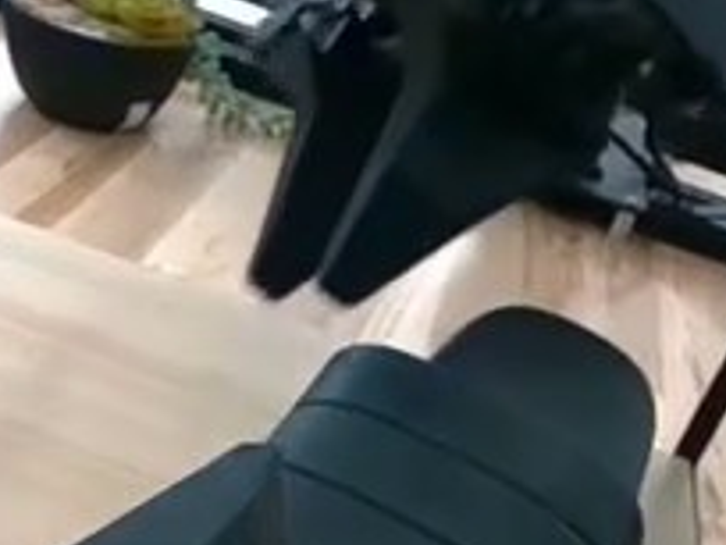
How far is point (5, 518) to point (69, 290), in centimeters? 12.0 cm.
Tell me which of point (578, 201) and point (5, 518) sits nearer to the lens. Point (5, 518).
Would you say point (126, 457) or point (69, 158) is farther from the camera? Point (69, 158).
